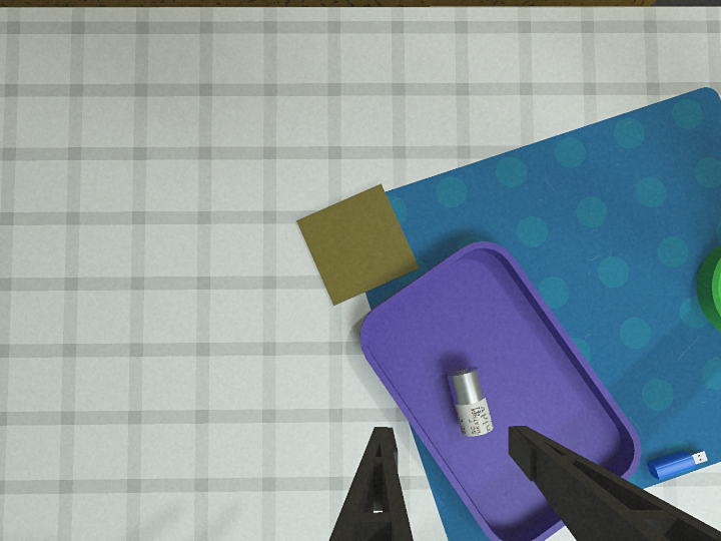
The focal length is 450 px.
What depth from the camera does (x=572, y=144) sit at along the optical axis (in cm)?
39.9

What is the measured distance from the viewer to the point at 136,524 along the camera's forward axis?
1.243ft

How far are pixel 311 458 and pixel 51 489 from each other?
22.1cm

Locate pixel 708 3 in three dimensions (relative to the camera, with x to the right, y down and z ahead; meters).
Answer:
(0.813, -0.624, 1.050)

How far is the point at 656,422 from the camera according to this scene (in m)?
0.387

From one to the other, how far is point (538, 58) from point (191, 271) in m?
0.361

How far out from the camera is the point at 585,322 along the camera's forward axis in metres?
0.391

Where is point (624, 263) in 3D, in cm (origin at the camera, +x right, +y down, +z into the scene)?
(23.2, -0.6, 39.4)

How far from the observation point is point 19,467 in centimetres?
38.0

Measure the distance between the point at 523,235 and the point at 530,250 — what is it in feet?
0.048

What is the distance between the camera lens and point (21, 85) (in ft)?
1.305

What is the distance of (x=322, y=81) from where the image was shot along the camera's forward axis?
40.0cm

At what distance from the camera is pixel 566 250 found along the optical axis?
0.394 meters

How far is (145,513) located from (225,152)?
12.43 inches
